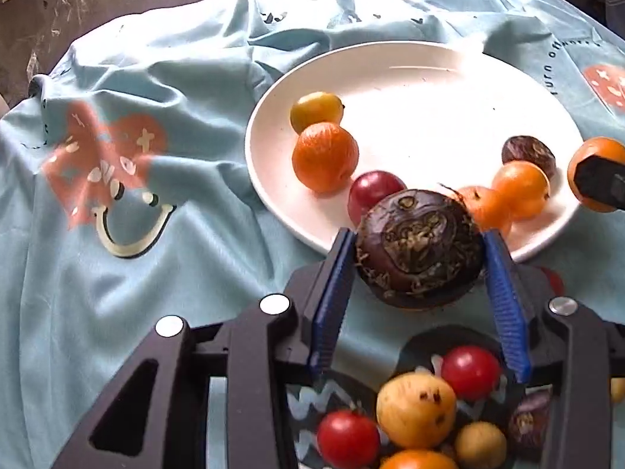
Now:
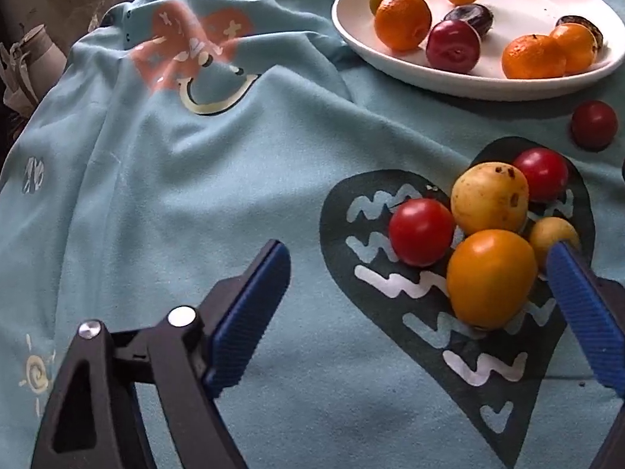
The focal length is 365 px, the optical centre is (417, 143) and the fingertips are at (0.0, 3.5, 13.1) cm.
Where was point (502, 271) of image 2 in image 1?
out of view
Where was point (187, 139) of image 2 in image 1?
[109, 297]
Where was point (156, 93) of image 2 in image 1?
[73, 229]
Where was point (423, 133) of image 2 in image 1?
[344, 322]
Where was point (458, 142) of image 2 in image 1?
[382, 333]
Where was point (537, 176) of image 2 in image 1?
[467, 378]
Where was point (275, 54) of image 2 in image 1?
[188, 184]
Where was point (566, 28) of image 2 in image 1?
[514, 170]
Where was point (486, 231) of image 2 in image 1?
[410, 451]
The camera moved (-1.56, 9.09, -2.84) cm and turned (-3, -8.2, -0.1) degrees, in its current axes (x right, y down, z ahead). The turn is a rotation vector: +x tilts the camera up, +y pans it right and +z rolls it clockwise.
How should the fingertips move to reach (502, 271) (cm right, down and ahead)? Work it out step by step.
Match in image 1: out of view, so can't triangulate
Estimated depth ≈ 13.1 cm
Right of the camera ≈ 3.2 cm
Down from the camera ≈ 4.9 cm
Offset = (right, down, depth) - fingertips = (3.2, 4.9, 13.1) - (0.0, 3.5, 13.1) = (3.2, 1.4, 0.0) cm
Between the fingers? maybe
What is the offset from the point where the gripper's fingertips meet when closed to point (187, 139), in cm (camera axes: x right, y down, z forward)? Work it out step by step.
Match in image 1: (109, 297)
Lens distortion: too large to triangulate
Estimated depth ≈ 21.1 cm
Right of the camera ≈ -15.6 cm
Down from the camera ≈ -0.2 cm
Offset = (right, down, depth) - fingertips = (-15.6, -0.2, 21.1) - (0.0, 3.5, 13.1) = (-15.6, -3.7, 8.0) cm
Between the fingers? no
